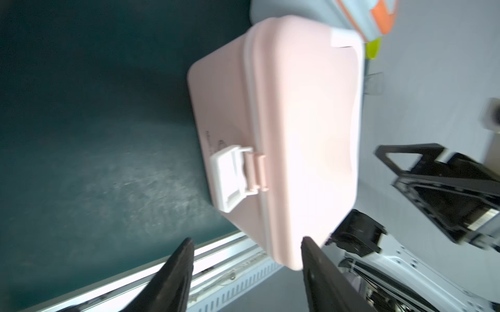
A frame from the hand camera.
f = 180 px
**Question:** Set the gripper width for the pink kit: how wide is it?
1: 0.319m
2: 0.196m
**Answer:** 2

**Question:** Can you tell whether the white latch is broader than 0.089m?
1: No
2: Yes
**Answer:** 1

